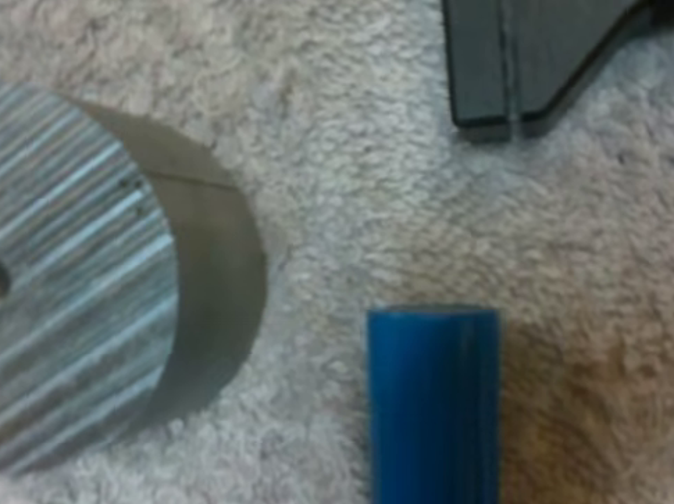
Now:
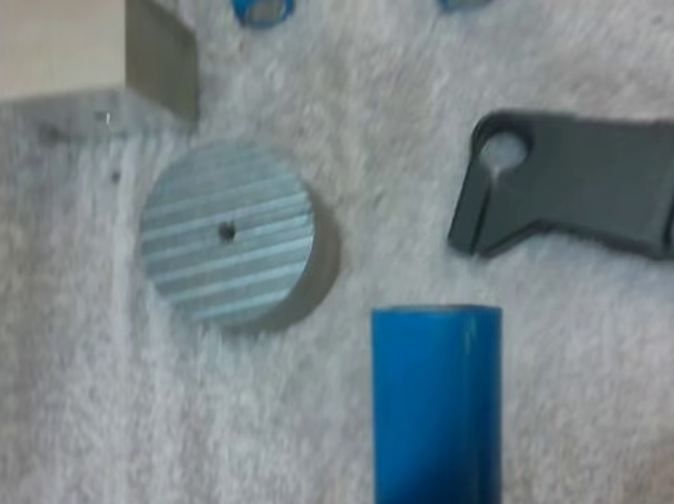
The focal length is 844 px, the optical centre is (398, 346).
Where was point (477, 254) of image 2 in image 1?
[518, 135]
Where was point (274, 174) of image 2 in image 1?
[37, 124]
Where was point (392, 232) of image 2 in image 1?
[337, 149]
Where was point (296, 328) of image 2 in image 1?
[232, 391]
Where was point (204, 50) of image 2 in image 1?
out of view
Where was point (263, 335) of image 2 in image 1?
[178, 423]
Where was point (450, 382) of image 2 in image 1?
moved
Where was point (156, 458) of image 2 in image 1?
out of view
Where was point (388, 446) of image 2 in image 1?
moved
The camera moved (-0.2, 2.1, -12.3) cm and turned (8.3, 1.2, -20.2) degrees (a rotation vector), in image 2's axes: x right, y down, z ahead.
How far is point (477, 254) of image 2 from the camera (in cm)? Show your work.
In image 1: (518, 135)
Lens distortion: small
Corrected for the turn = (518, 135) rotated by (-8.3, -1.2, 20.2) degrees = (541, 309)
Shift in x = 541 − 477 = 64 px
Pixels from centre = 541 − 398 = 143 px
Depth = (focal length × move right − pixels from centre × move ahead) / shift = (844 × (-0.2) − 143 × (-12.3)) / 64 = (-168.8 − (-1758.9)) / 64 = 1590.1 / 64 = 24.8 cm
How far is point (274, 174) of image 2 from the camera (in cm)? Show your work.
In image 1: (37, 124)
Lens distortion: small
Corrected for the turn = (37, 124) rotated by (-8.3, -1.2, 20.2) degrees = (105, 138)
Shift in x = 105 − 274 = -169 px
Pixels from centre = 105 − 398 = -293 px
Depth = (focal length × move right − pixels from centre × move ahead) / shift = (844 × (-0.2) − (-293) × (-12.3)) / (-169) = (-168.8 − 3603.9) / (-169) = -3772.7 / (-169) = 22.3 cm
